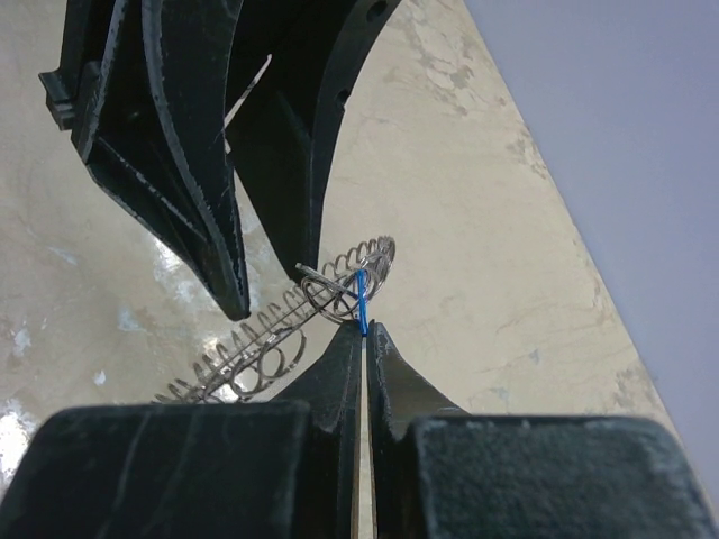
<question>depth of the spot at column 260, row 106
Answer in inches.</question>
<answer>Its depth is about 6.6 in.</answer>
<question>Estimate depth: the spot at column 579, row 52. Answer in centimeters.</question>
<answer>Roughly 54.3 cm.</answer>
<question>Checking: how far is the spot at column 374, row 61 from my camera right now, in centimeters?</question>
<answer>53.5 cm, roughly.</answer>
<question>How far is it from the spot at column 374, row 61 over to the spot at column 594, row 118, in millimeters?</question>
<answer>About 288 mm, straight-line.</answer>
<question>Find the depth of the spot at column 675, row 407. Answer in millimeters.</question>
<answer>Approximately 603 mm.</answer>
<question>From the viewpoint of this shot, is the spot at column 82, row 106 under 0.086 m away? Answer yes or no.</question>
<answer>no</answer>
